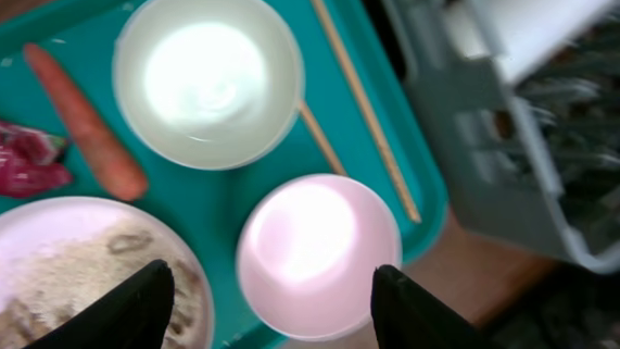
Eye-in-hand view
Project the fingertip-to-tray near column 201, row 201 vector onto the approach axis: how long is it? 16.1 centimetres.
How far apart are the jaw tips and the orange carrot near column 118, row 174? 17.9 centimetres.
What side-to-side motion aligns the claw with the tray? 5.6 centimetres left.
